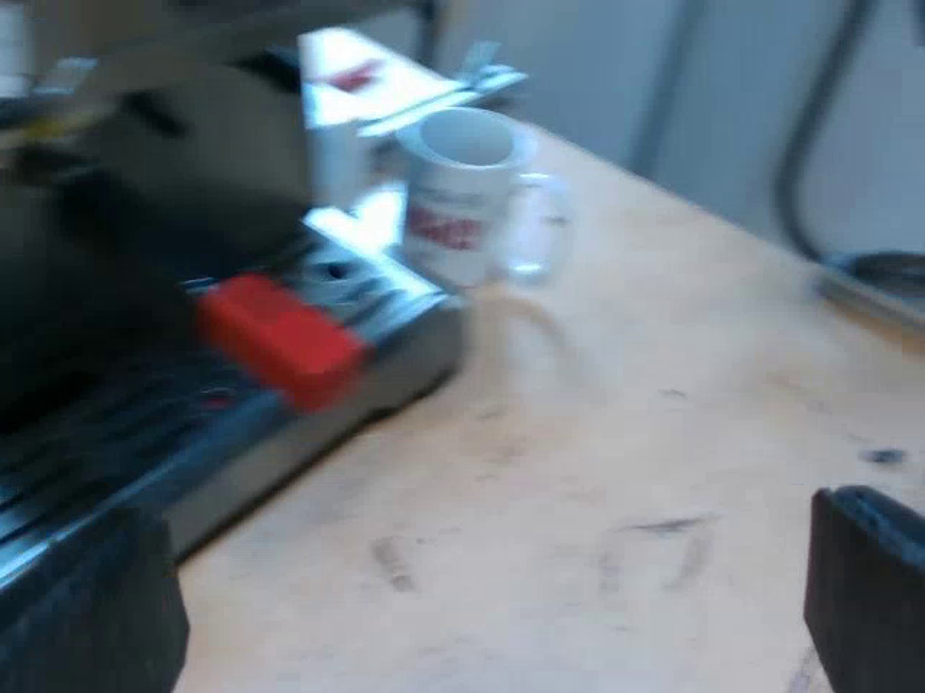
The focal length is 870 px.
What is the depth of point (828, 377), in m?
0.586
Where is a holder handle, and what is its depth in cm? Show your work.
Pixel: (282, 340)
Endpoints: (209, 288), (348, 386)
Apparent size = sqrt((348 - 209)^2 + (386 - 288)^2) = 170 px
Real size: about 5.1 cm
Distance = focal length * real size / apparent size = 870 * 5.1 / 170 = 26.1 cm
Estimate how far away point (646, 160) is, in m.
1.629
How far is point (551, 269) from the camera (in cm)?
63.4
